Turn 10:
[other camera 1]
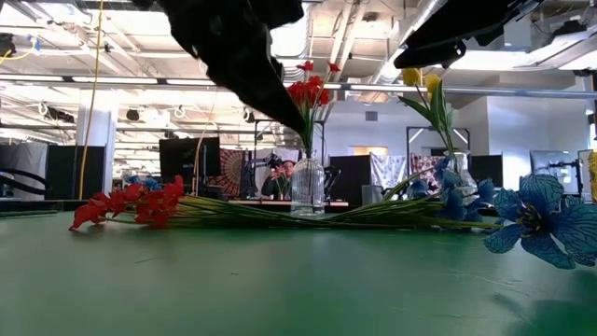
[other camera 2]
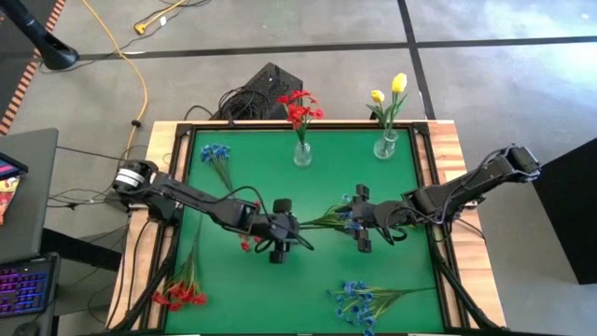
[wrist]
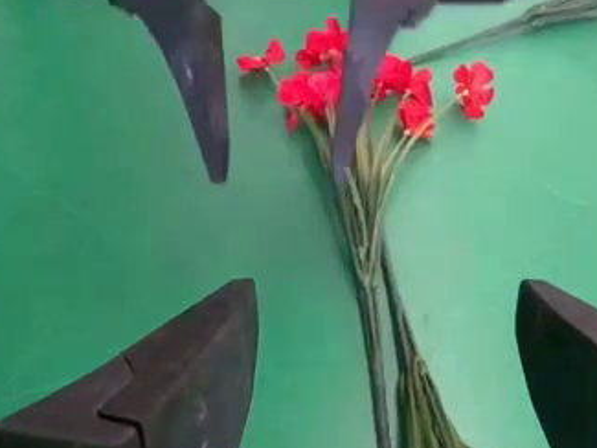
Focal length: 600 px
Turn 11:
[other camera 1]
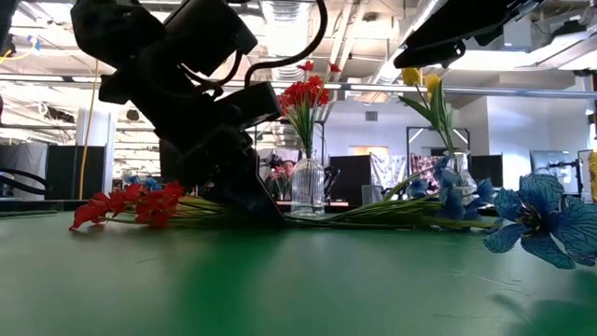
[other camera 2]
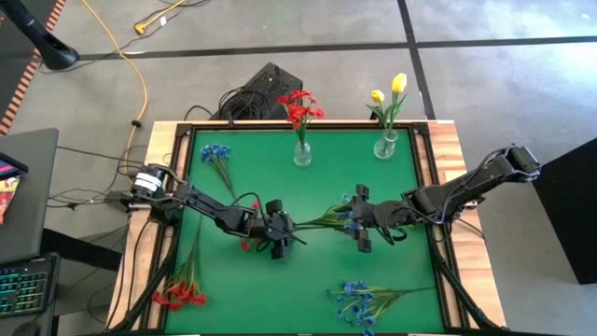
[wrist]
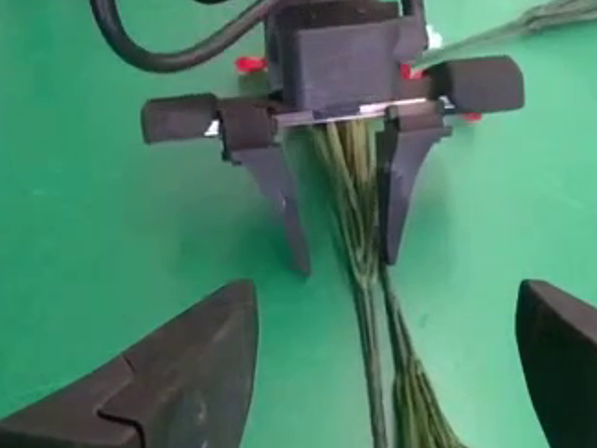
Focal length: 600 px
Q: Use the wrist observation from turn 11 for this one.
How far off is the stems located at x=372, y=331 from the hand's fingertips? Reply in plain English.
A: It measures 19.7 cm.
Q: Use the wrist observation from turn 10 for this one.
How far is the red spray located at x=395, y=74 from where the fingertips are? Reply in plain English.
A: The red spray located at x=395, y=74 is 30.1 cm away.
